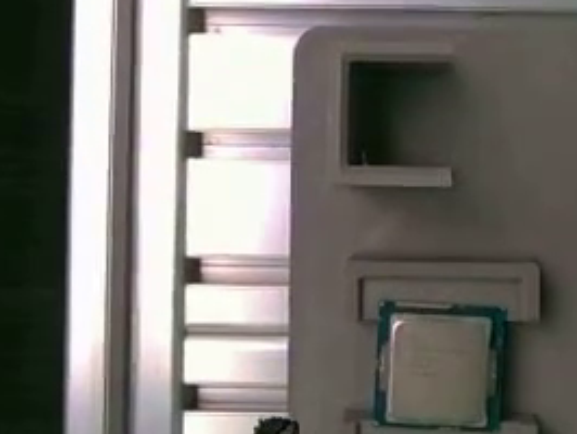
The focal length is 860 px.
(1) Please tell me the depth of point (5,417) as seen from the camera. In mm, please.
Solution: 1213
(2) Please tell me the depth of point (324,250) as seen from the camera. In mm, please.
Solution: 271
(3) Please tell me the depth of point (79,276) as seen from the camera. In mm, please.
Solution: 288
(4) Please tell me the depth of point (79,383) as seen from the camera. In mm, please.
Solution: 291
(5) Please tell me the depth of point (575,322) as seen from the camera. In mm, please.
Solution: 263
